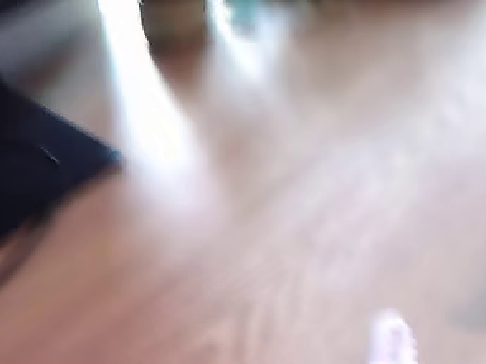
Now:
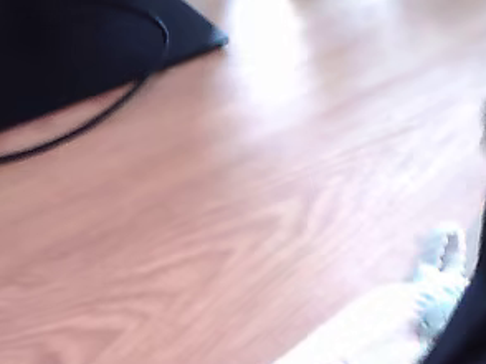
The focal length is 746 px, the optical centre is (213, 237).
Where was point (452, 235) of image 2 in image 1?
[397, 330]
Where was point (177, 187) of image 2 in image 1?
[105, 332]
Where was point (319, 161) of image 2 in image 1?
[244, 270]
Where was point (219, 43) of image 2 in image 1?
[114, 161]
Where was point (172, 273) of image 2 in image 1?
out of view
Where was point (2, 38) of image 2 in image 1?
out of view
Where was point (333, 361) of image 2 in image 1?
out of view
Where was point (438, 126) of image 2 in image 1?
[352, 208]
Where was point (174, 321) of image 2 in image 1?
out of view
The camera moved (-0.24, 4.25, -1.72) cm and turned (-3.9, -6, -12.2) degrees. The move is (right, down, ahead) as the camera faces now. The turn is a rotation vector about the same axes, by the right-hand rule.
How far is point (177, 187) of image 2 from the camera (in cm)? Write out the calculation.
Same point in image 1: (105, 332)
Lens distortion: small
Corrected for the turn = (105, 332) rotated by (3.9, 6, 12.2) degrees = (172, 264)
Shift in y = 264 − 187 = 77 px
Pixels from centre = 264 − 237 = 27 px
Depth = (focal length × move down − pixels from centre × move ahead) ÷ shift = (746 × 4.25 − 27 × (-1.72)) ÷ 77 = (3170.5 − (-46.44)) ÷ 77 = 3216.94 ÷ 77 = 41.8 cm
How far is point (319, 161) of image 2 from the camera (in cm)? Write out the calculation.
Same point in image 1: (244, 270)
Lens distortion: small
Corrected for the turn = (244, 270) rotated by (3.9, 6, 12.2) degrees = (320, 234)
Shift in y = 234 − 161 = 73 px
Pixels from centre = 234 − 237 = -3 px
Depth = (focal length × move down − pixels from centre × move ahead) ÷ shift = (746 × 4.25 − (-3) × (-1.72)) ÷ 73 = (3170.5 − 5.16) ÷ 73 = 3165.34 ÷ 73 = 43.4 cm
